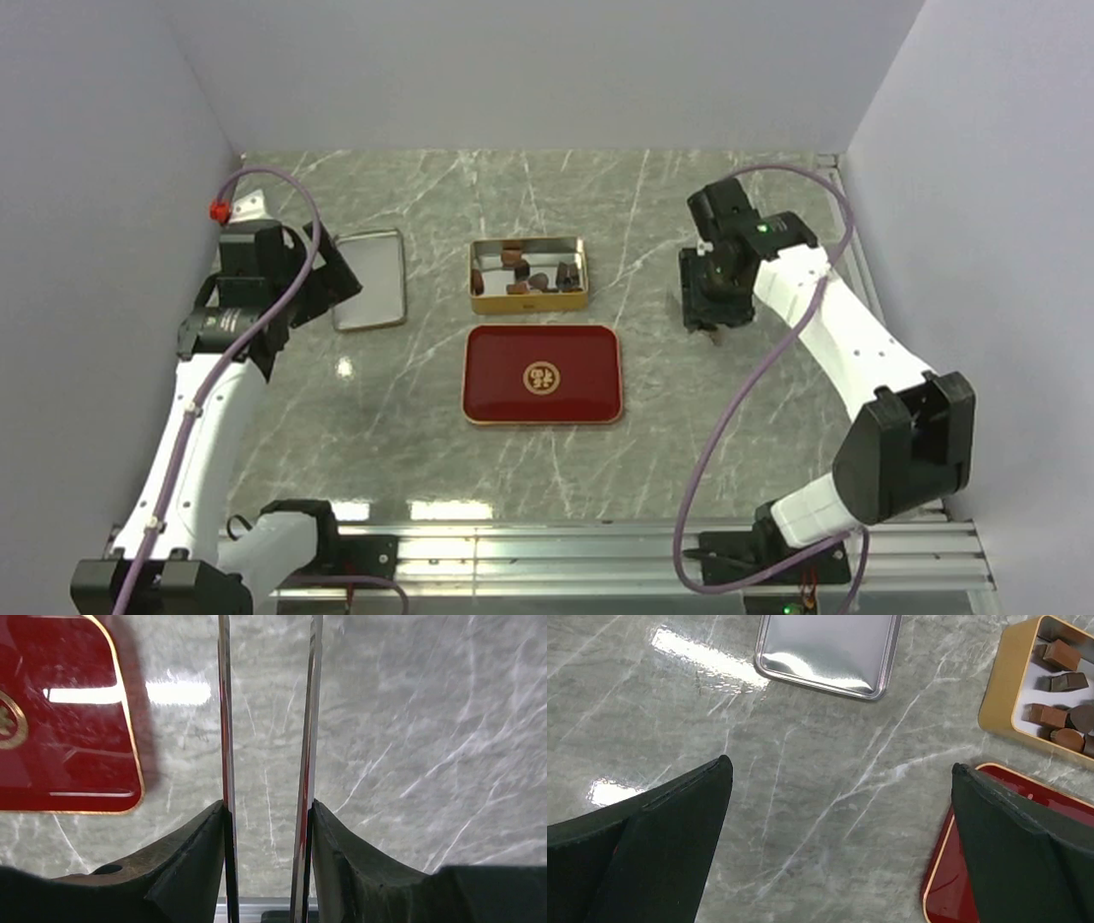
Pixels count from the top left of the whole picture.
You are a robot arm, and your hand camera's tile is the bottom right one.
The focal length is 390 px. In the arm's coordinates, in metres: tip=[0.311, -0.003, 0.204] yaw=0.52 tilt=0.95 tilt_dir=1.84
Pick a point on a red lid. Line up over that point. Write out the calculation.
Red lid: at (960, 899)
Going straight down, the gripper lands at: (777, 748)
Gap right in the picture ~ 0.183 m
Gap up in the picture ~ -0.151 m
Picture right, in the arm's axes = (cos(yaw), sin(yaw)) = (cos(0.52), sin(0.52)) = (0.868, 0.497)
Picture up, in the arm's axes = (-sin(yaw), cos(yaw)) = (-0.497, 0.868)
Move = gap right * picture right + gap up * picture up = 0.183 * (0.868, 0.497) + (-0.151) * (-0.497, 0.868) = (0.234, -0.040) m
Target = tip + move = (0.311, -0.003) + (0.234, -0.040) = (0.545, -0.043) m
Distance to move = sqrt(0.234**2 + (-0.040)**2) = 0.237 m
Lined up already (within 0.02 m)? 0.237 >= 0.02, so no
